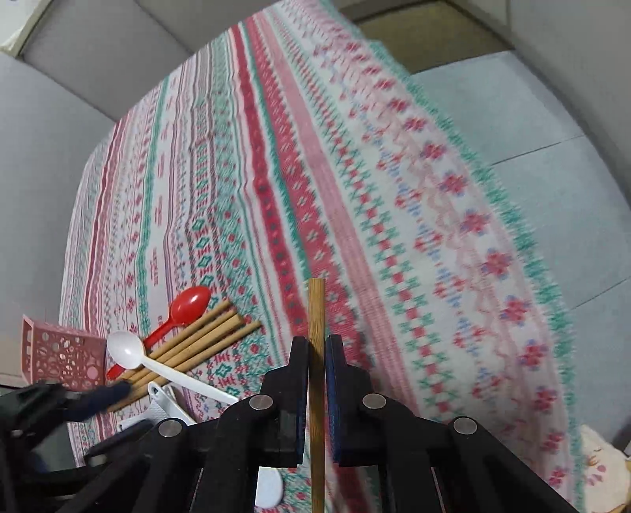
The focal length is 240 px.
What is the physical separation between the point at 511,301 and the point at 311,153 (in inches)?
6.58

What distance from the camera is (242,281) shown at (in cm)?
19.7

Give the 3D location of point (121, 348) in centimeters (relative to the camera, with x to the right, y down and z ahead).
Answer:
(-18.8, 8.6, 21.3)

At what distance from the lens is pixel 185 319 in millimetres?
206

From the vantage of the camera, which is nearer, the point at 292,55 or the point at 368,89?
the point at 368,89

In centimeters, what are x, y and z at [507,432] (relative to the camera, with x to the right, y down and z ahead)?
(10.6, 9.4, 10.2)

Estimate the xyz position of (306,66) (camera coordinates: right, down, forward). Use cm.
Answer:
(-0.8, -19.6, 23.0)

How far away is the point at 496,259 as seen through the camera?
13.0cm

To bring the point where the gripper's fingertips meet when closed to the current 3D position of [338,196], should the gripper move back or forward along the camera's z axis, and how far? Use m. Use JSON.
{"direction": "forward", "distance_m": 0.049}

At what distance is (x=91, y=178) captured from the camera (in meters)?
0.395

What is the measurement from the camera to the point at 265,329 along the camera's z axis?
0.181 m

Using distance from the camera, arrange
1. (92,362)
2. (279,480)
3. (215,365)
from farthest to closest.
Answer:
1. (92,362)
2. (215,365)
3. (279,480)

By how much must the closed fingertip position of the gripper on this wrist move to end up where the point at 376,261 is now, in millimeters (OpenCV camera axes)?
(36, -36, 30)

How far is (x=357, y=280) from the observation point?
0.162 metres

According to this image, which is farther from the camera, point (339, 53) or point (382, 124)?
point (339, 53)

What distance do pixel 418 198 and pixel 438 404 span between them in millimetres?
120

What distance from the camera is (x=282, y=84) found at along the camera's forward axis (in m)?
0.233

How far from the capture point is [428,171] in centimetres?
15.8

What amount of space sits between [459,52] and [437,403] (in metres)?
0.748

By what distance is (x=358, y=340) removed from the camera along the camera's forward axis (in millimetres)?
153

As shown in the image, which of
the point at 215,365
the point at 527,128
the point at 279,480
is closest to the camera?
the point at 279,480

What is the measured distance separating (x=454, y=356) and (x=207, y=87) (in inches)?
15.45

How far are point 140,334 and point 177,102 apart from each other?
12.53 inches

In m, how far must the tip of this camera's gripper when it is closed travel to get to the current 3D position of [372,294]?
0.046

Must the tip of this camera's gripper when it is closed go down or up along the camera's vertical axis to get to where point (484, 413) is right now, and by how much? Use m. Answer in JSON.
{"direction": "down", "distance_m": 0.046}

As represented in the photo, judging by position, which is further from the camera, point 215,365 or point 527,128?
point 527,128

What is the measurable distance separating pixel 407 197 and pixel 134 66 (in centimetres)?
93.9
